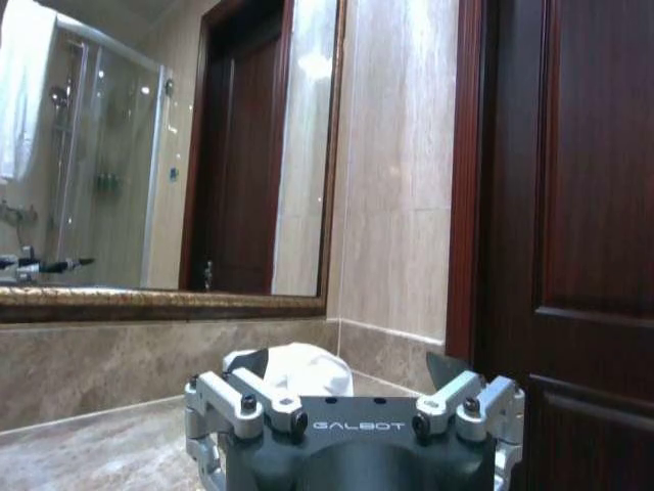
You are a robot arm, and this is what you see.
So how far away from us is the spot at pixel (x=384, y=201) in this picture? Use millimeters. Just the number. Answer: 1044
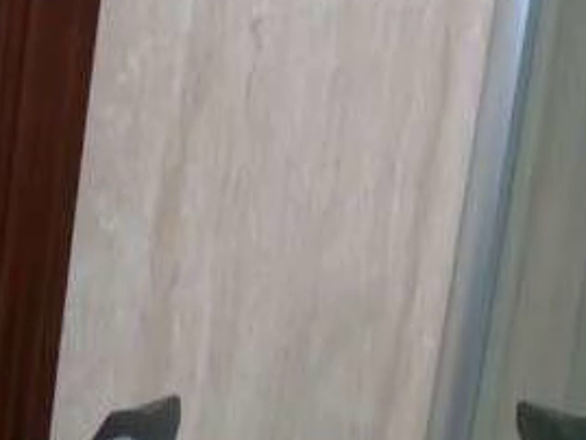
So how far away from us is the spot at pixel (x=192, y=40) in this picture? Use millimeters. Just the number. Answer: 505
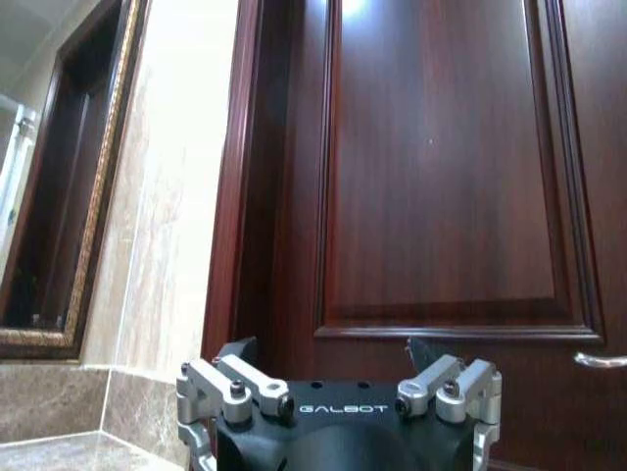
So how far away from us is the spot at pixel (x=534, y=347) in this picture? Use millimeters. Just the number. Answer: 401
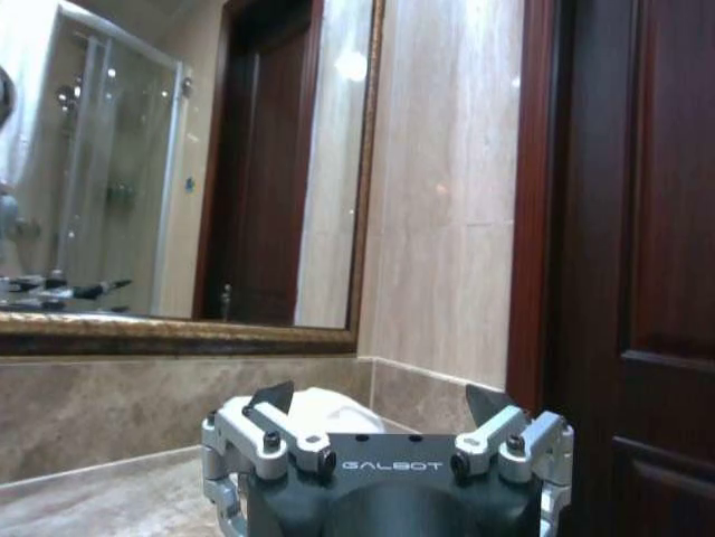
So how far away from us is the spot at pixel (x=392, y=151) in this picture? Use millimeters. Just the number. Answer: 1026
